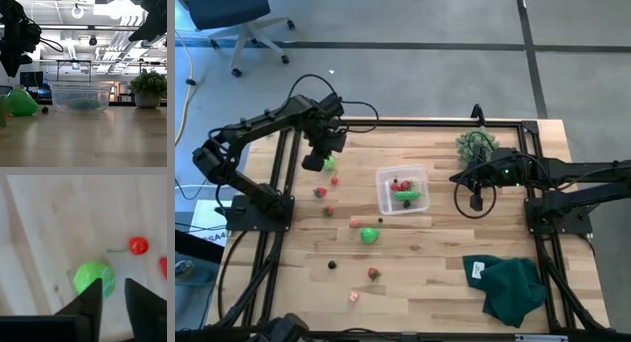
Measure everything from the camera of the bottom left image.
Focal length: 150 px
Work out how far the point at (10, 300) is from the camera's viewpoint.
It's about 9.1 in away.
What's the depth to the point at (5, 299)?
The point at (5, 299) sits about 9.1 in away.
I want to know how far the cherry at (139, 245) is from the point at (5, 299).
Approximately 8.0 in.
Of the point at (152, 315) and the cherry at (139, 245), is the latter farther from the camera? True or false?
True.
Camera distance of the point at (79, 285)?
The camera is 7.5 in from the point at (79, 285).
In this picture, how far from the camera is the point at (27, 200)?
7.7 in.
10 in: is the point at (117, 269) farther than that from the camera? True or false?
False.
Tell me the distance from the camera to the point at (156, 229).
Maybe 7.5 in.
